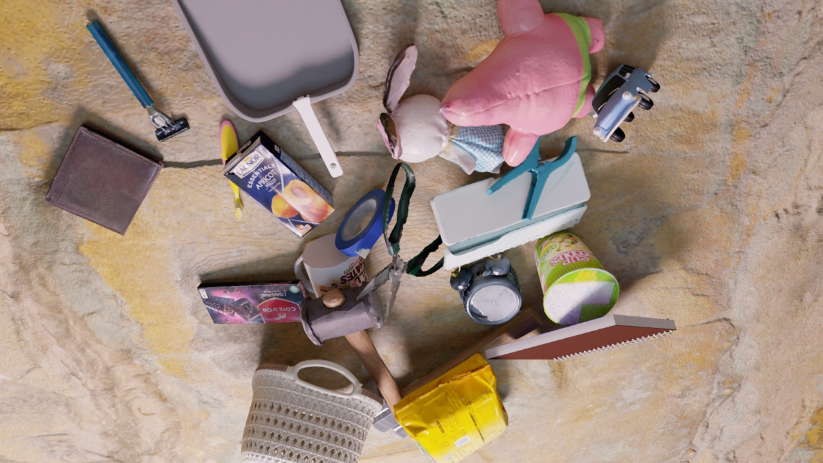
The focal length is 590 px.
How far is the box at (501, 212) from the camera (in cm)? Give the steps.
Opposite edges: (439, 234), (587, 184)
Real span across the view ≈ 20.1 cm
Apparent span = √((587 − 439)² + (234 − 184)²) = 156 px
Depth = focal length × real span ÷ apparent span = 590 × 20.1 ÷ 156 = 76.0 cm
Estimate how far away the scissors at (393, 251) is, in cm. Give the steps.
Opposite edges: (399, 162), (364, 297)
Real span across the view ≈ 17.1 cm
Apparent span = √((399 − 364)² + (297 − 162)²) = 139 px
Depth = focal length × real span ÷ apparent span = 590 × 17.1 ÷ 139 = 72.6 cm
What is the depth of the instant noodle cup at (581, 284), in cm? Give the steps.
Opposite edges: (569, 231), (569, 325)
Real span across the view ≈ 12.8 cm
Apparent span = 325 − 231 = 94 px
Depth = focal length × real span ÷ apparent span = 590 × 12.8 ÷ 94 = 80.3 cm
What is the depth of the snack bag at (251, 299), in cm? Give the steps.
Opposite edges: (202, 299), (305, 297)
Real span across the view ≈ 14.5 cm
Apparent span = √((305 − 202)² + (299 − 297)²) = 103 px
Depth = focal length × real span ÷ apparent span = 590 × 14.5 ÷ 103 = 83.1 cm
